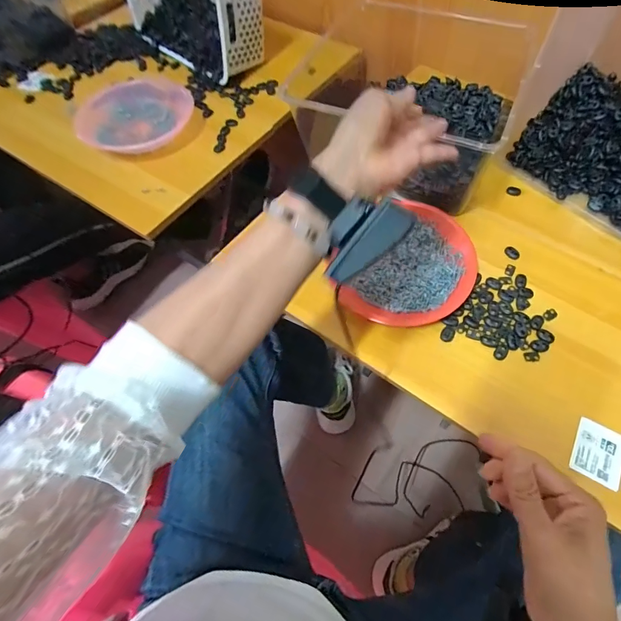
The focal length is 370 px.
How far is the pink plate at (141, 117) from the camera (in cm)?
67.1
